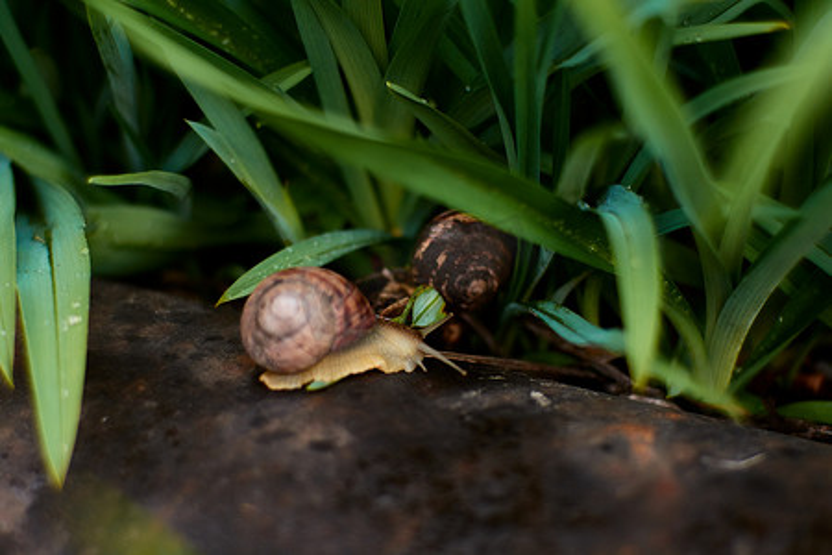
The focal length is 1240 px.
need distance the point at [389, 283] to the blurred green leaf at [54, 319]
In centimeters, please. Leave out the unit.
9.6
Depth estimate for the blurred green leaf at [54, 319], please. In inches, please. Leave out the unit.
11.5
